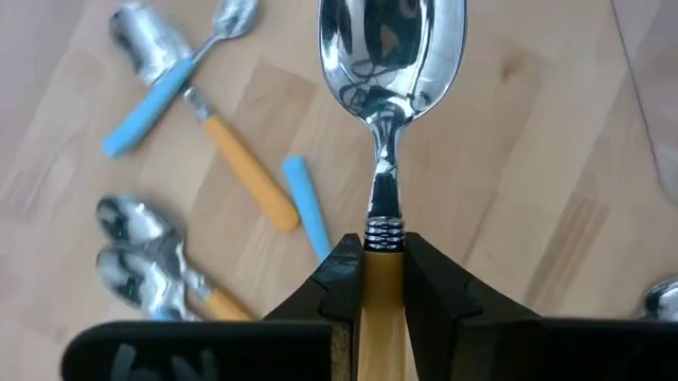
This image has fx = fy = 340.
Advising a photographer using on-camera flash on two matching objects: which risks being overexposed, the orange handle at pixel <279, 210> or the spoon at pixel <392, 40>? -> the spoon
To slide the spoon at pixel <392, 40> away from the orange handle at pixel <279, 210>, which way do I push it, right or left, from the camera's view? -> right
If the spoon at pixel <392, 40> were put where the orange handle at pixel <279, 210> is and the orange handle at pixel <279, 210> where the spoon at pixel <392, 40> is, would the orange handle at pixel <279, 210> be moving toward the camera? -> yes
